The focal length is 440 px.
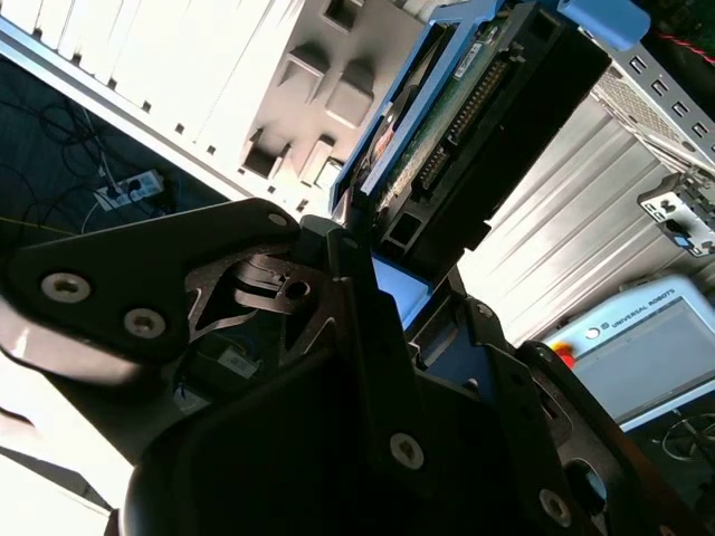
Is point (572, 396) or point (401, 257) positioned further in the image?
point (401, 257)

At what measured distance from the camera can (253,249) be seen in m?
0.10

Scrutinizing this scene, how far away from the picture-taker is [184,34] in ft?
1.43

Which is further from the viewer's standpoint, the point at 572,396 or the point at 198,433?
the point at 572,396

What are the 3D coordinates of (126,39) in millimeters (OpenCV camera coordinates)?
(-232, -229, 442)

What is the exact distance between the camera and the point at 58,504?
15.23 inches

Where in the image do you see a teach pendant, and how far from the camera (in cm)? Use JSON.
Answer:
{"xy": [659, 347], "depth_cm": 56.9}

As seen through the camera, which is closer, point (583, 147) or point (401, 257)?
point (401, 257)

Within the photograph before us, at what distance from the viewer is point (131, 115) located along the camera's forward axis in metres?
0.48

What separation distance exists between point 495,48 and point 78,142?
1.56m

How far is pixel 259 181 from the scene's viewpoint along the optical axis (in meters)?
0.52

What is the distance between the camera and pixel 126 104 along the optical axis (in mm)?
476

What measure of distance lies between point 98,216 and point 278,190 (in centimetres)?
123.9

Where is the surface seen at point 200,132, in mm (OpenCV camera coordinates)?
(-173, -149, 490)

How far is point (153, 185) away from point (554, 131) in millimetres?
1482

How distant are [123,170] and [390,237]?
1497 mm

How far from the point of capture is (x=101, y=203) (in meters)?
1.46

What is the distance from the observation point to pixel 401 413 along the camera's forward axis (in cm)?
7.4
